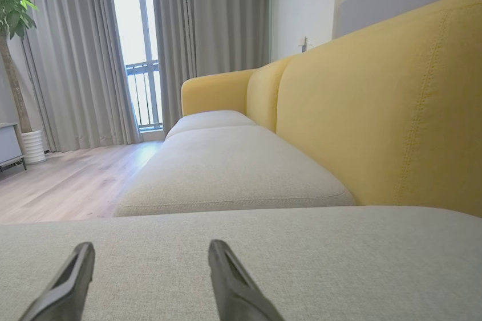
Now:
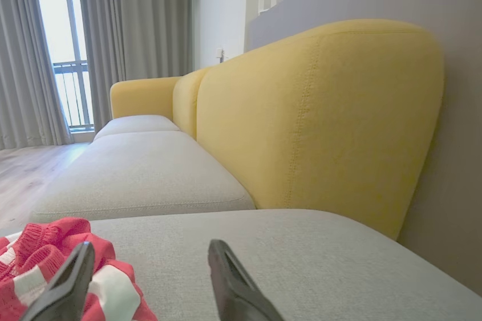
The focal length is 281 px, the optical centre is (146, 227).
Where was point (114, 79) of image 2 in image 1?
[185, 77]
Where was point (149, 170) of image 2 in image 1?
[233, 165]
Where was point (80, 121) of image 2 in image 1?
[149, 120]
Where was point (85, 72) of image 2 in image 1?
[156, 72]
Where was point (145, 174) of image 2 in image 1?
[230, 169]
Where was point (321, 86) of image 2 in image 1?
[447, 67]
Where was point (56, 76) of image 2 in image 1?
[128, 77]
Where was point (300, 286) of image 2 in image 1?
[440, 288]
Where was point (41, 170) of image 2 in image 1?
[113, 168]
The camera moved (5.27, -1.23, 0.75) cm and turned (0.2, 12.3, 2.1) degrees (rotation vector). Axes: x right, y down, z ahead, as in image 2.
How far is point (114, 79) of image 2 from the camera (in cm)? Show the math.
Match in image 1: (185, 77)
Lens distortion: small
With the camera's turn undone = (185, 77) rotated by (-0.2, -12.3, -2.1) degrees = (119, 79)
Disparity in x = 119 − 114 = 5 px, too small to triangulate
Estimated depth ≈ 338.0 cm
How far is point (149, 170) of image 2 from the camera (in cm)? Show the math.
Match in image 1: (233, 165)
Lens distortion: small
With the camera's turn undone = (233, 165) rotated by (-0.2, -12.3, -2.1) degrees = (168, 167)
Disparity in x = 168 − 149 = 19 px
Pixels from centre = 168 − 146 = 22 px
Depth = (focal length × move right − pixels from centre × move ahead) ÷ disparity = (281 × 5.27 − 22 × 0.75) ÷ 19 = (1480.87 − 16.5) ÷ 19 = 1464.37 ÷ 19 = 77.1 cm
